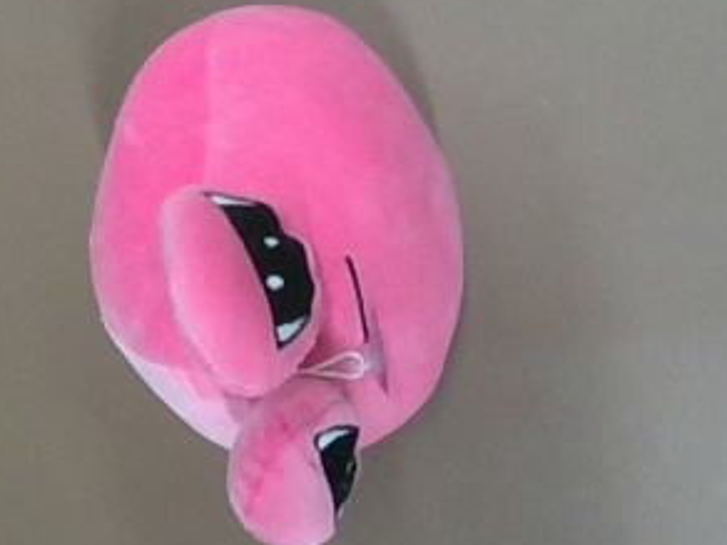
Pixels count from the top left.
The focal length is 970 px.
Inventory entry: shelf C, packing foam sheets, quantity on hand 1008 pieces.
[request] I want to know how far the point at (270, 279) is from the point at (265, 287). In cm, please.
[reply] roughly 0.4 centimetres
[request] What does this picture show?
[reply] A pink plush toy with bulging black-and-white eyes lies on a plain greyish-brown surface.
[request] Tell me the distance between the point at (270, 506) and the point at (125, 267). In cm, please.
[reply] roughly 10.1 centimetres
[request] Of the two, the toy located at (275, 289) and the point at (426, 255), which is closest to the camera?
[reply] the toy located at (275, 289)
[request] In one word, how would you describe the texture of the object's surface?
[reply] Fuzzy
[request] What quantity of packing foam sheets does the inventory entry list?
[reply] 1008 pieces
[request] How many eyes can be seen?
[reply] Two eyes
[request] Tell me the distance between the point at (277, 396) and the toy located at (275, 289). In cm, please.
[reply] roughly 4.1 centimetres
